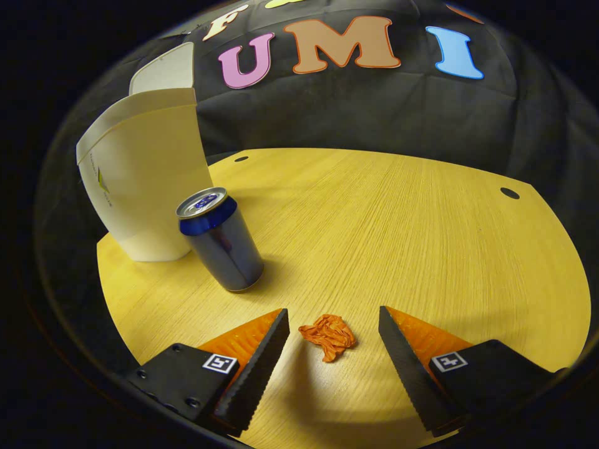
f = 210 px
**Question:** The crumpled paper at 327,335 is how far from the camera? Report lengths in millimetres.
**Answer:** 142mm.

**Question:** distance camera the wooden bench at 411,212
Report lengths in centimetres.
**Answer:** 27.6cm.

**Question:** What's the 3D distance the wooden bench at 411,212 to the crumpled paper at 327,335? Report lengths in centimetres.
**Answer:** 23.5cm.

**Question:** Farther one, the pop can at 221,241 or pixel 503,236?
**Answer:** Pixel 503,236.

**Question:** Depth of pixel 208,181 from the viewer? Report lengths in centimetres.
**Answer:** 31.6cm.

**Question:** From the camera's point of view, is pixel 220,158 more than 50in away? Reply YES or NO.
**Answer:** NO.

